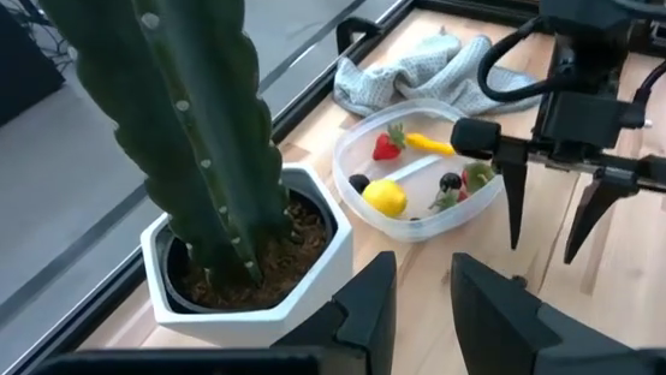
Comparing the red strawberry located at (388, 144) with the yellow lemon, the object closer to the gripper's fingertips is the yellow lemon.
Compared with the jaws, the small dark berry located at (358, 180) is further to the left in the image.
